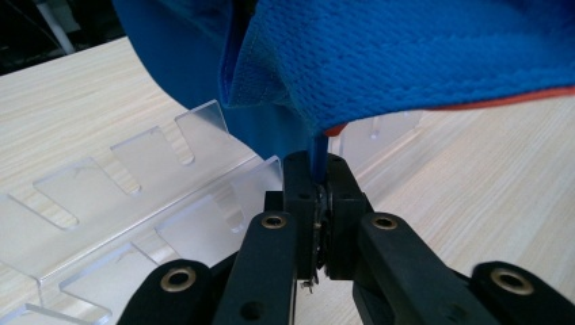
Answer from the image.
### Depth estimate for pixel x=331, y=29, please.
approximately 7.4 cm

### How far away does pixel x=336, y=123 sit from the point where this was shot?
approximately 6.6 cm

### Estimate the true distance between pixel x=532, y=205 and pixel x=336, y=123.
approximately 22.0 cm

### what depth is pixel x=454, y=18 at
approximately 7.1 cm

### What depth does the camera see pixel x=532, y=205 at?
approximately 20.8 cm

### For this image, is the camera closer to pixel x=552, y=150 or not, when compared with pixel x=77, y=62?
yep

